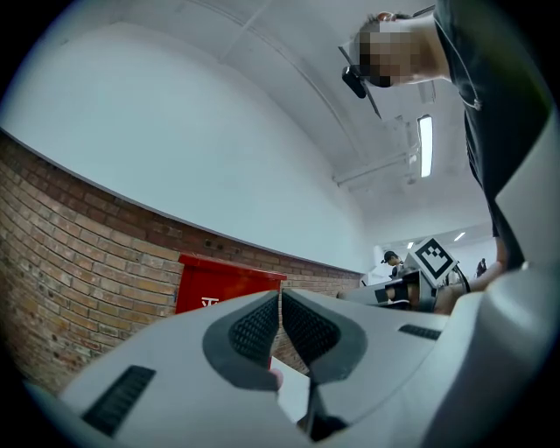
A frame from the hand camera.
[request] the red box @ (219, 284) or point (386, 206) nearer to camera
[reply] The red box @ (219, 284) is closest.
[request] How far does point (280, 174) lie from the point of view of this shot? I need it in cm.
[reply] It's 107.4 cm away.
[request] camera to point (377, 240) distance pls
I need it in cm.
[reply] Looks like 283.2 cm.
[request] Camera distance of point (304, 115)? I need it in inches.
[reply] It's about 55.4 in away.
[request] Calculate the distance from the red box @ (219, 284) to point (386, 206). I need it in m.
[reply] Around 3.908 m.
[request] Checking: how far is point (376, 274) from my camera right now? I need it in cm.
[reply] Looks like 285.9 cm.
